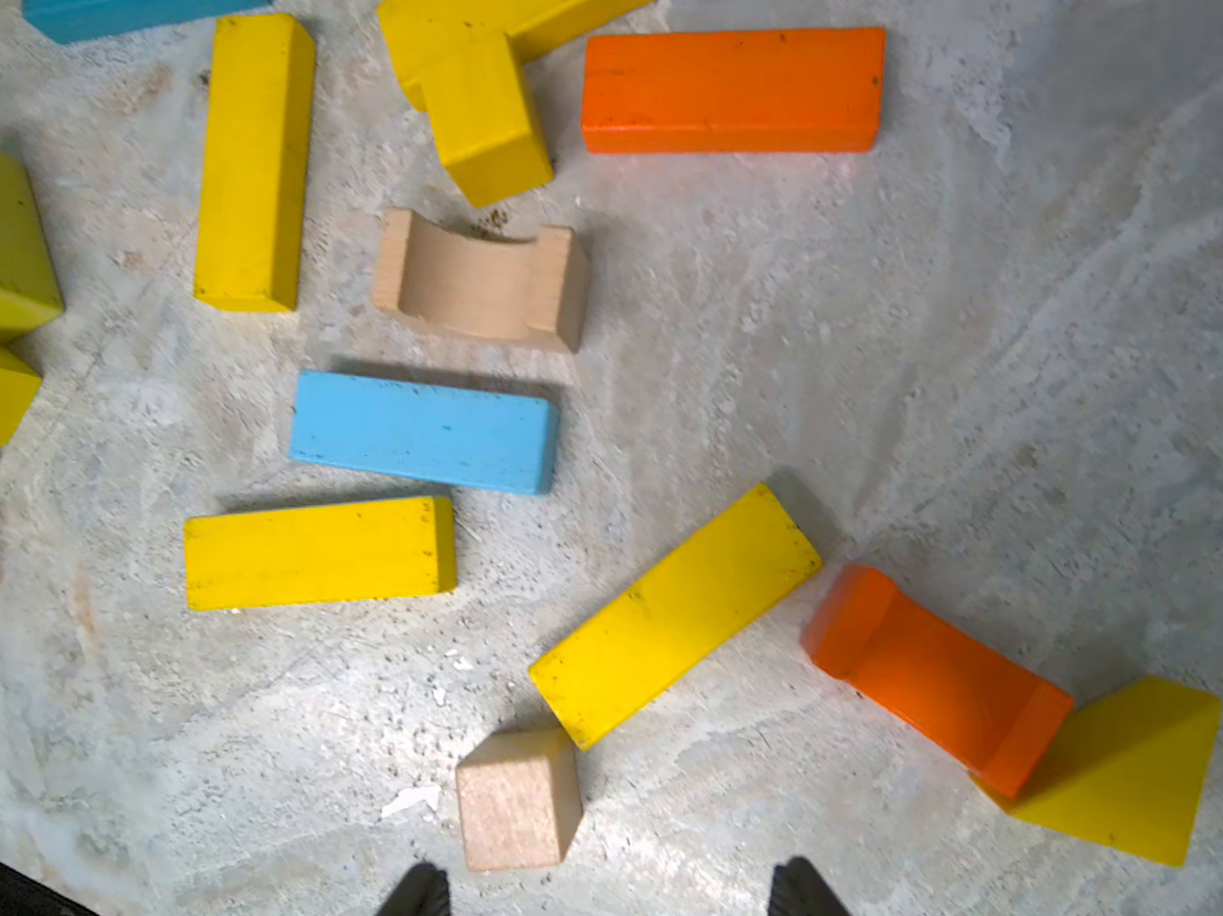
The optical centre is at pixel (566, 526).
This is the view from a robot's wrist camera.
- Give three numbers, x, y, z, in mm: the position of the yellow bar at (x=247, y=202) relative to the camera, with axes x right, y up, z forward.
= [-115, 101, 223]
